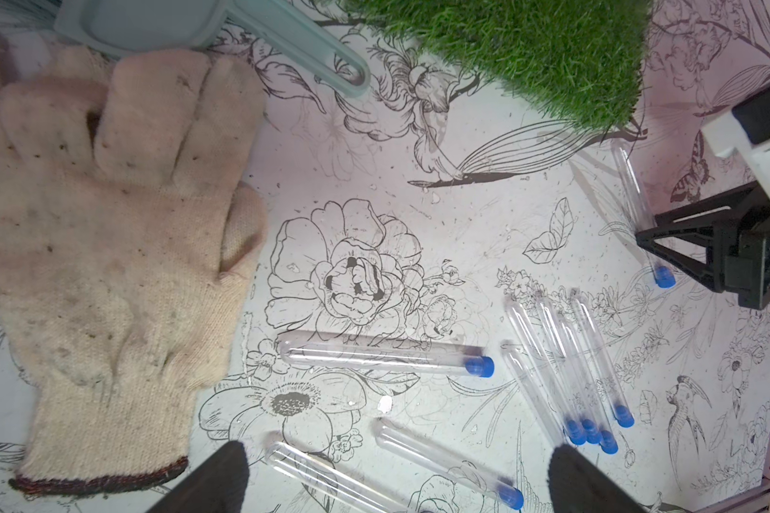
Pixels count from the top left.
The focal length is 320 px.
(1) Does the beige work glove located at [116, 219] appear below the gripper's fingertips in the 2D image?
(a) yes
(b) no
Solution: (b)
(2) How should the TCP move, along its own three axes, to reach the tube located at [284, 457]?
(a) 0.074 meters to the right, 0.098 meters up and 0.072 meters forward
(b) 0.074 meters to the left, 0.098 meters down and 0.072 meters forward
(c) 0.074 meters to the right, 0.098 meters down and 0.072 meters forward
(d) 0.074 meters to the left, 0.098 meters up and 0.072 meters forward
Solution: (b)
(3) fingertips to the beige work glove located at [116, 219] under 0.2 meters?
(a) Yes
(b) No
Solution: (a)
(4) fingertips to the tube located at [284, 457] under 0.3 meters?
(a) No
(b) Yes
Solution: (b)
